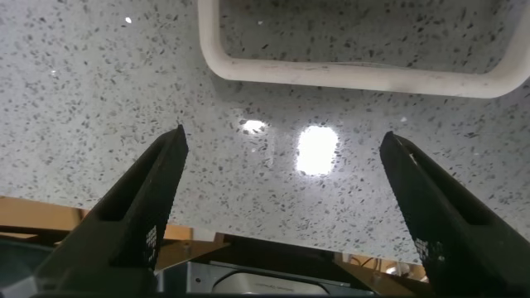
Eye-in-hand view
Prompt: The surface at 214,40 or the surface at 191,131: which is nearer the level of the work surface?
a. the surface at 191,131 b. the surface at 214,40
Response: a.

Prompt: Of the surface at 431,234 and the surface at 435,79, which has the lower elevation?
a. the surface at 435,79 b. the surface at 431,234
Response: a.

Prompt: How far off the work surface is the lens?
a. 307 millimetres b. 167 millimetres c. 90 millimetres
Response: b.

